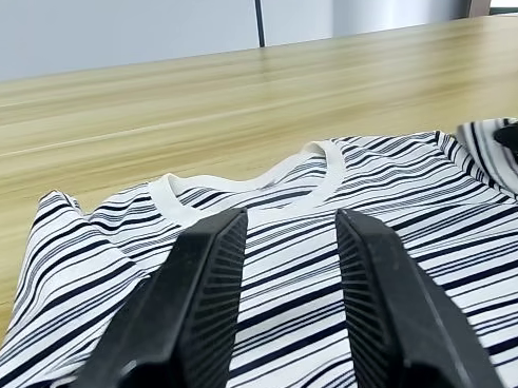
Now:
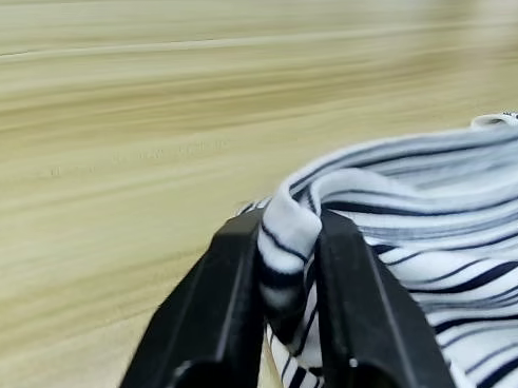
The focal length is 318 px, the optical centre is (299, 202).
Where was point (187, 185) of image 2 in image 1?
hidden
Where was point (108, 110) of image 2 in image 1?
[15, 185]
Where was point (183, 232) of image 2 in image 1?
[11, 266]
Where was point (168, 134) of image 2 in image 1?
hidden
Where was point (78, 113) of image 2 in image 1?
out of view
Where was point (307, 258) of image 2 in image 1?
moved
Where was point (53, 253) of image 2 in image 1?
out of view
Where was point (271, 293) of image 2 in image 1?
moved
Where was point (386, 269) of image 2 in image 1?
on the gripper
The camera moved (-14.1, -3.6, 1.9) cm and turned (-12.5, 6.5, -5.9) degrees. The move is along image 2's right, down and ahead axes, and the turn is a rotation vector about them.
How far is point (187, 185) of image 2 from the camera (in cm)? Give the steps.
Same point in image 1: hidden, so can't triangulate
Depth ≈ 17.7 cm
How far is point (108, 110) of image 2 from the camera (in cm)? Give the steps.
Same point in image 1: (15, 185)
Lens distortion: small
Without the rotation = (15, 185) rotated by (12.5, -6.5, 5.9) degrees = (-67, 70)
Disparity in x = -67 − 108 = -175 px
Pixels from centre = -67 − 299 = -366 px
Depth = (focal length × move right − pixels from centre × move ahead) ÷ disparity = (318 × (-14.1) − (-366) × 1.9) ÷ (-175) = (-4483.8 − (-695.4)) ÷ (-175) = -3788.4 ÷ (-175) = 21.6 cm
